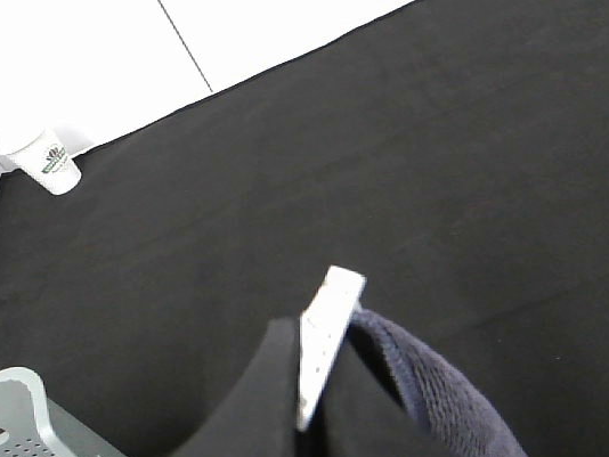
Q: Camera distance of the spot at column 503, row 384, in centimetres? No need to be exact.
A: about 48 cm
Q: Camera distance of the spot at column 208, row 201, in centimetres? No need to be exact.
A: about 78 cm
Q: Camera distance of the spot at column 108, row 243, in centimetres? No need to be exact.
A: about 80 cm
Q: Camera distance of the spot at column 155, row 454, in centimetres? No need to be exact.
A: about 55 cm
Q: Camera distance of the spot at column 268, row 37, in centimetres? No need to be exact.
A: about 93 cm
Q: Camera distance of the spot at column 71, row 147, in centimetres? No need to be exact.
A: about 100 cm
